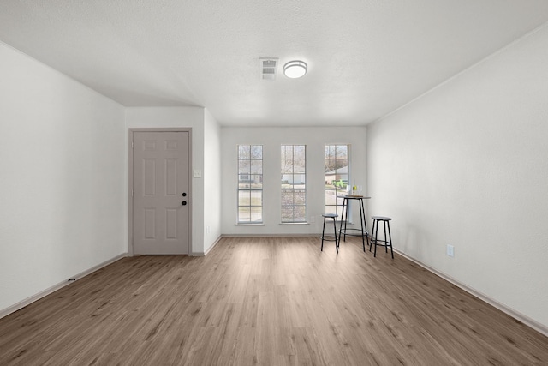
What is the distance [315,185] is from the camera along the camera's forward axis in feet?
19.2

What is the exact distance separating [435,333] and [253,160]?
461cm

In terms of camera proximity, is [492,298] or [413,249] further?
[413,249]

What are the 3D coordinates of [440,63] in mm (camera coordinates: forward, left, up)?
(2744, -1832, 1309)

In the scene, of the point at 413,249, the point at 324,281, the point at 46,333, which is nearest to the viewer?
the point at 46,333

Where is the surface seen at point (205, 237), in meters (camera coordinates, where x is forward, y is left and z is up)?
(4.37, 1.21, -0.96)

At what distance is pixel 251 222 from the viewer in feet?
19.4

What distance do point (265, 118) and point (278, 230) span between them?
2544 millimetres

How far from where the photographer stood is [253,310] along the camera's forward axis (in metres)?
2.45

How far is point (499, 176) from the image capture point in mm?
2520

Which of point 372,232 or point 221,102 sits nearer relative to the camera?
point 221,102

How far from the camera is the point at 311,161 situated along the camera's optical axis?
19.2 feet

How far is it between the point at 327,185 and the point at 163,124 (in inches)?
146

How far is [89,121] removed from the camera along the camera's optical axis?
3482 millimetres

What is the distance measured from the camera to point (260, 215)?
5918mm

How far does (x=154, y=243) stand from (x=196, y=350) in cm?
289

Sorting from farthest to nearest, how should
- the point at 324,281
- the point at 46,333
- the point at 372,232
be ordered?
the point at 372,232 > the point at 324,281 > the point at 46,333

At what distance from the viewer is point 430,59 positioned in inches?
104

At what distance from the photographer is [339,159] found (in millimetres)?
5980

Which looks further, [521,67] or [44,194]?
[44,194]

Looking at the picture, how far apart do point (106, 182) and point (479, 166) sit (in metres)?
4.97

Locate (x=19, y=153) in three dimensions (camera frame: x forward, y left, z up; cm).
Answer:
(251, 256, 29)

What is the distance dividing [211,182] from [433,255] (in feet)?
12.7
